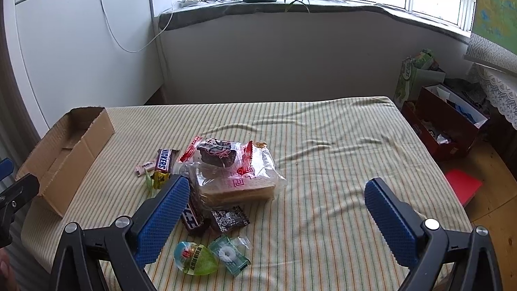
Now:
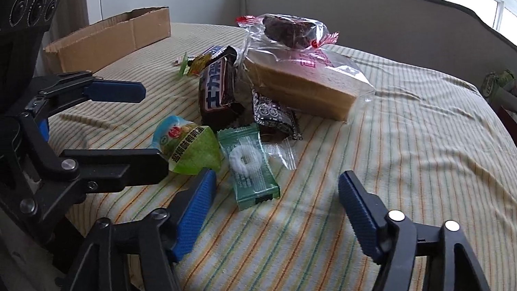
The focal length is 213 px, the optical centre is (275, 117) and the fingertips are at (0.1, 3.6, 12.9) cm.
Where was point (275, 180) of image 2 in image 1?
[245, 257]
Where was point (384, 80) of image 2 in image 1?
[298, 136]
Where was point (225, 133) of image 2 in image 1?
[211, 244]
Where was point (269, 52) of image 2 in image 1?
[212, 180]
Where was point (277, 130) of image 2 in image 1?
[234, 227]
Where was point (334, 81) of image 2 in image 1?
[258, 185]
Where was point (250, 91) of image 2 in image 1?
[210, 211]
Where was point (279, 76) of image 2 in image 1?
[223, 195]
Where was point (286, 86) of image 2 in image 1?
[229, 196]
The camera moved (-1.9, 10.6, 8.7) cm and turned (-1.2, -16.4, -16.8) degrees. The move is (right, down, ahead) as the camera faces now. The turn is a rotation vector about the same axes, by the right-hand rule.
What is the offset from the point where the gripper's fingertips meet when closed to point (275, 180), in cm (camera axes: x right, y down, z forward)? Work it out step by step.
In image 1: (245, 257)
Lens distortion: too large to triangulate
Depth ~ 11.8 cm
Right of the camera = (x - centre x) * depth / focal length = (275 - 275) * 11.8 / 213 = 0.0 cm
Down from the camera = (y - centre y) * depth / focal length = (180 - 117) * 11.8 / 213 = 3.5 cm
Offset = (right, down, depth) - fingertips = (0.0, 3.5, 11.8) - (0.1, 3.6, 12.9) = (-0.1, -0.1, -1.1) cm
Is that point where the fingertips would close? yes
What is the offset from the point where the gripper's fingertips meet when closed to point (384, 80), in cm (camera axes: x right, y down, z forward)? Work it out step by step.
In image 1: (298, 136)
Lens distortion: too large to triangulate
Depth ~ 27.0 cm
Right of the camera ~ 15.5 cm
Down from the camera ~ -5.3 cm
Offset = (right, down, depth) - fingertips = (15.5, -5.3, 27.0) - (0.1, 3.6, 12.9) = (15.4, -8.9, 14.1) cm
Is that point where the fingertips would close? no
